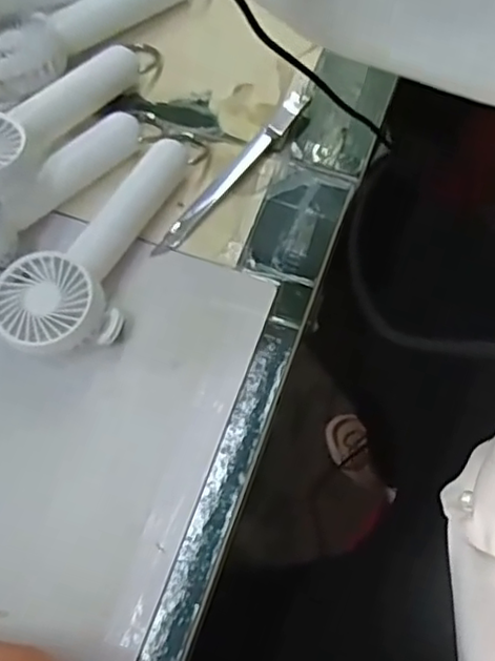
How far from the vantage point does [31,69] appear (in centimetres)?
42.4

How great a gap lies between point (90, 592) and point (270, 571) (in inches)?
11.56

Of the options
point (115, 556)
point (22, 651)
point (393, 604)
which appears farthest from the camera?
point (393, 604)

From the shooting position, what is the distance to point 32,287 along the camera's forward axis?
0.39 m

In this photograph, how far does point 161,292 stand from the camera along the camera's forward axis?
0.41 m

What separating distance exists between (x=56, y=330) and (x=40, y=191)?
3.57 inches

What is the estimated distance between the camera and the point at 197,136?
437 mm

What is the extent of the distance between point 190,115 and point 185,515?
0.25m

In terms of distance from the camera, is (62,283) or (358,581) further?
(358,581)

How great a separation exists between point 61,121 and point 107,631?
0.30 meters

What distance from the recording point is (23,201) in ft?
1.35

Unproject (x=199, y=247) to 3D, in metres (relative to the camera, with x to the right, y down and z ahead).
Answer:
(-0.028, -0.050, 0.416)

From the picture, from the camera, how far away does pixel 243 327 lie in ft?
1.31

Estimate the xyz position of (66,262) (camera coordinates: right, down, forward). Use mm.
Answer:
(-99, -37, 392)

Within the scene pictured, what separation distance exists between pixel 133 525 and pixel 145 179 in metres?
0.20

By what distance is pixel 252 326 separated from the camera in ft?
1.30

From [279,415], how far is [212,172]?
729 mm

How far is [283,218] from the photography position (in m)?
0.42

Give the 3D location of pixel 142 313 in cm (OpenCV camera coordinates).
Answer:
(-6.1, -0.9, 41.1)

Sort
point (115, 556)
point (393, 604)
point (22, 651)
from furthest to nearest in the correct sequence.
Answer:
point (393, 604), point (115, 556), point (22, 651)

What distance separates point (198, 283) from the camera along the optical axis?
410 millimetres

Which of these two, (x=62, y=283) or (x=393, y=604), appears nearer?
(x=62, y=283)
